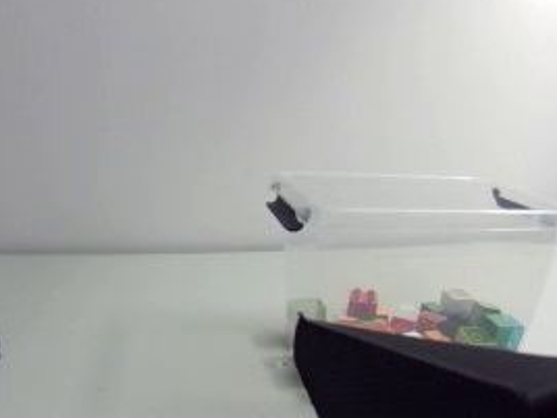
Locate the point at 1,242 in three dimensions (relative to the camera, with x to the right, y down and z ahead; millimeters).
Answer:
(-474, 60, 709)

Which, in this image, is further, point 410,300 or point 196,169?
point 196,169

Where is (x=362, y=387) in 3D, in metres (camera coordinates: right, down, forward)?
(0.017, 0.032, 0.082)

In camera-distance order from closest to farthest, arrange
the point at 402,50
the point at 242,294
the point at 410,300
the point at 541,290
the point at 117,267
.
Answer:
the point at 410,300 → the point at 541,290 → the point at 242,294 → the point at 117,267 → the point at 402,50

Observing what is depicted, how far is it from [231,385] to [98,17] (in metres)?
0.60

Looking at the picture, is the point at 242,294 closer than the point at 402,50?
Yes

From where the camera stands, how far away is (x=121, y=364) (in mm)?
424

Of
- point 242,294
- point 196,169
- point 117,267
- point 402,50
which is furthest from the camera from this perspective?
point 402,50

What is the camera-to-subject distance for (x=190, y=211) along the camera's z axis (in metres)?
0.79

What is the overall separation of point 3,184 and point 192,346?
466 millimetres

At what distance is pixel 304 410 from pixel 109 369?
19.0 cm

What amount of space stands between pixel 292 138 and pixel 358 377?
0.75 meters

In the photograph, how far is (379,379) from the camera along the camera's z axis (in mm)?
78

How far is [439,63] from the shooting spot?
0.88 metres

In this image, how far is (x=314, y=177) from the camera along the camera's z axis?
0.51 m

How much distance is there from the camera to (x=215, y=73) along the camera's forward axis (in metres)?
0.76

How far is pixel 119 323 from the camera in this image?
0.51 metres

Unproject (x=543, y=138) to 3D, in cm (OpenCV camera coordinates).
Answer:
(65.1, -16.0, 99.9)

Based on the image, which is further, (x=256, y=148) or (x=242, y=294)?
(x=256, y=148)

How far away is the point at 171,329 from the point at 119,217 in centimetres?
31.3

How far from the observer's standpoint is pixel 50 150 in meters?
0.70

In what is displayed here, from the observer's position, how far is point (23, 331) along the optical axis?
0.46 meters

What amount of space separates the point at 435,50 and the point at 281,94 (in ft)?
1.12
